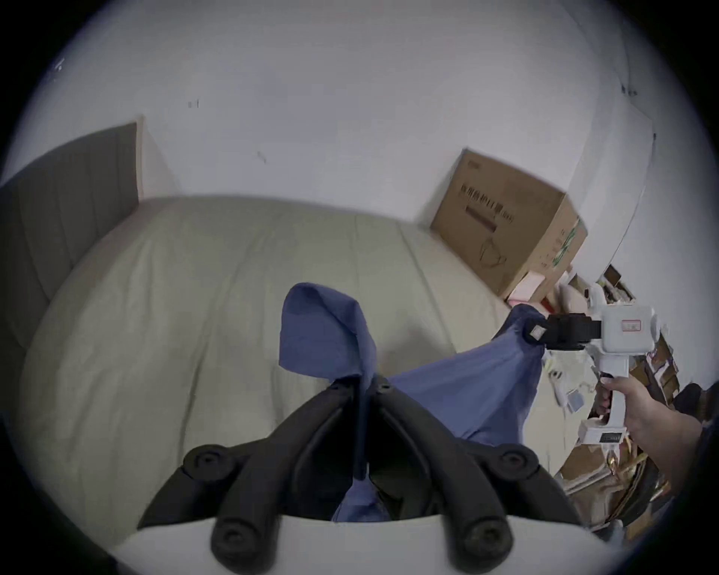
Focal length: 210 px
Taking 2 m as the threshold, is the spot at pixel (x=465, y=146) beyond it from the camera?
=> no
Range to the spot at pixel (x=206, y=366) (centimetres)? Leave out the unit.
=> 25.2
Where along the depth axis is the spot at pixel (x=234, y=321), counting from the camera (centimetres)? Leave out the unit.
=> 33.0
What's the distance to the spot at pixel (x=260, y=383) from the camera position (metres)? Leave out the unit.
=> 0.268
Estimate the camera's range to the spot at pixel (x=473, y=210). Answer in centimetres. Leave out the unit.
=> 87.0
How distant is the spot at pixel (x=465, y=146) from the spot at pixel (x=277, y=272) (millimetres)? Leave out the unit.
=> 1097
